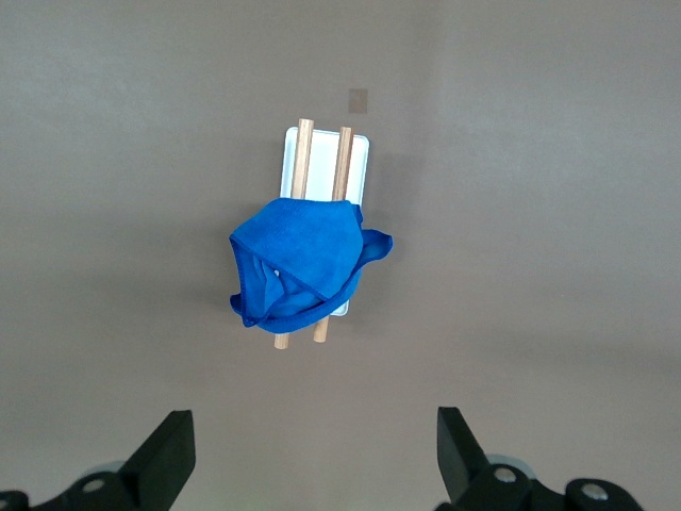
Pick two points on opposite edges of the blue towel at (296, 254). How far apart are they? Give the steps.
Physical span ≈ 13.3 cm
Edge pixels: (262, 209), (337, 306)
Apparent span = sqrt((337 - 262)^2 + (306 - 209)^2) = 123 px
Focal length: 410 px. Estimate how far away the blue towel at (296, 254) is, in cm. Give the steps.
Distance = focal length * physical span / apparent span = 410 * 13.3 / 123 = 44.3 cm
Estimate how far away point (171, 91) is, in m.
0.519
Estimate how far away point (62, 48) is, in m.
0.508
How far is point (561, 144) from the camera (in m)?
0.535
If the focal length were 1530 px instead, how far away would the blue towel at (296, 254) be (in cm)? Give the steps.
Distance = focal length * physical span / apparent span = 1530 * 13.3 / 123 = 165.4 cm
